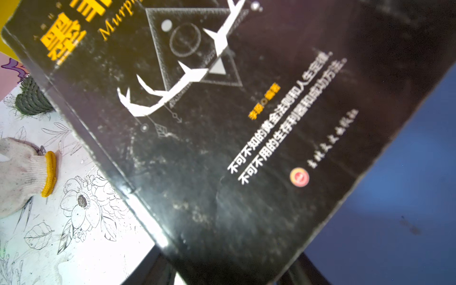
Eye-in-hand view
Q1. If depth keying removed only the more distant of the book at 233,109 and the beige fabric glove at 38,175, would the beige fabric glove at 38,175 disappear from the picture?
A1. yes

Q2. Making a collage where they overlap and the real depth order is kept, which of the book at 233,109 or the beige fabric glove at 38,175 goes behind?
A2. the beige fabric glove

Q3. If the beige fabric glove at 38,175 were moved slightly rightward in the frame, would it get farther from the book at 233,109 in the image?
A3. no

Q4. With pixel columns counted from the left edge, is the centre column minus the beige fabric glove at 38,175's column negative or positive?
A4. positive

